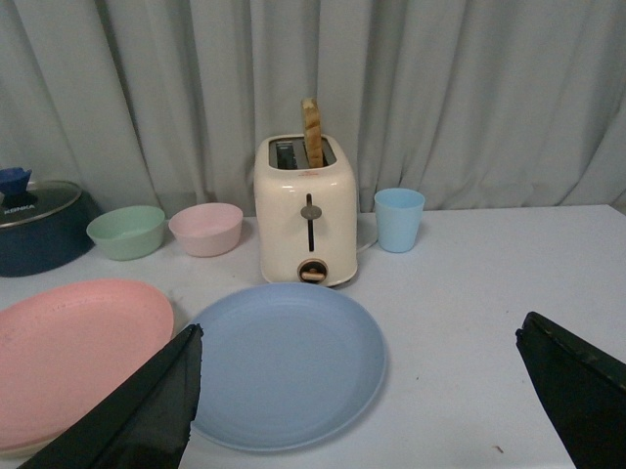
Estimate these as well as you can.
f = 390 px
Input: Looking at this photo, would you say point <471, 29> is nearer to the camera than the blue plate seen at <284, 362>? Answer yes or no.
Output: No
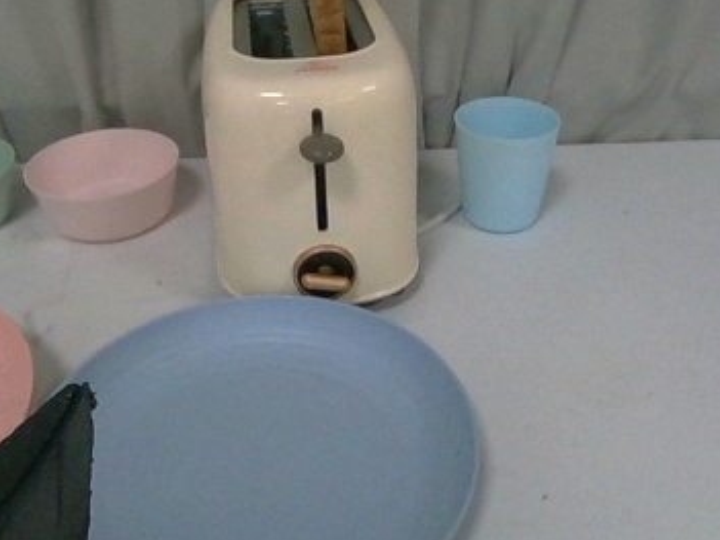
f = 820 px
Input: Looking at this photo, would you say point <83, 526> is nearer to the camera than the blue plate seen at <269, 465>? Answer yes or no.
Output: Yes
